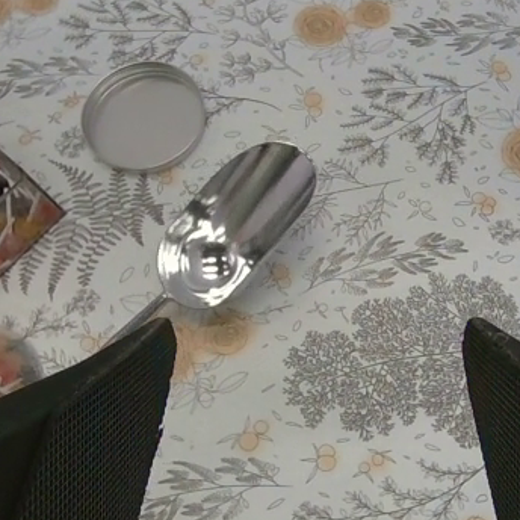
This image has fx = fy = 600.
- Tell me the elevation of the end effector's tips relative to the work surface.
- 0.221 m
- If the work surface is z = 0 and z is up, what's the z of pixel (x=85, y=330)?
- 0.000 m
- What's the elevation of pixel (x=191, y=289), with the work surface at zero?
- 0.023 m
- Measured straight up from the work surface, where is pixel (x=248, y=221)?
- 0.047 m
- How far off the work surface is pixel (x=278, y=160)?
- 0.057 m
